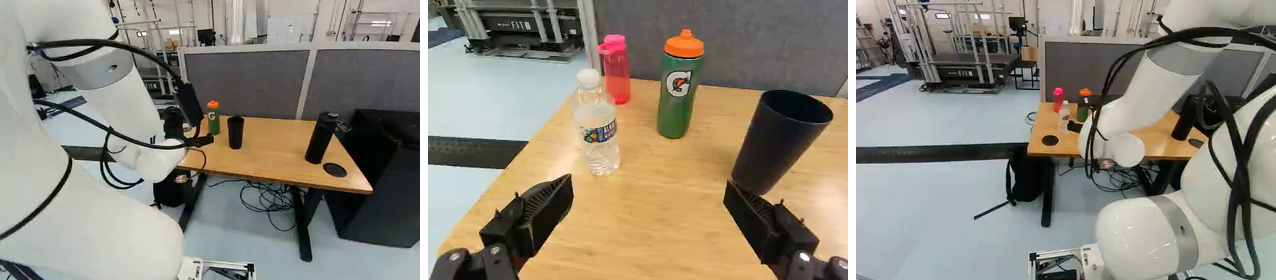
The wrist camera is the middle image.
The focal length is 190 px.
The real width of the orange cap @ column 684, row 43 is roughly 6.5 cm.
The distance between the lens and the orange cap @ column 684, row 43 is 32.3 cm.
